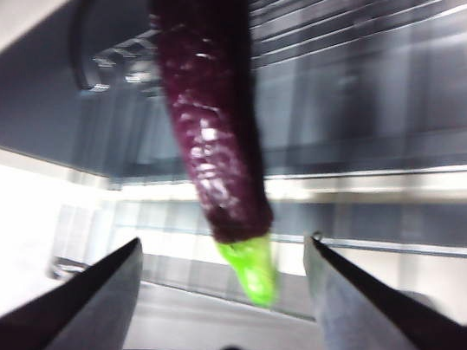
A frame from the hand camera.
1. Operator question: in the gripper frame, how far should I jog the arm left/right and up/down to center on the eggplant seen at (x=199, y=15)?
left 9mm, up 74mm
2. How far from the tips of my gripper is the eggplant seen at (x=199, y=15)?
79mm
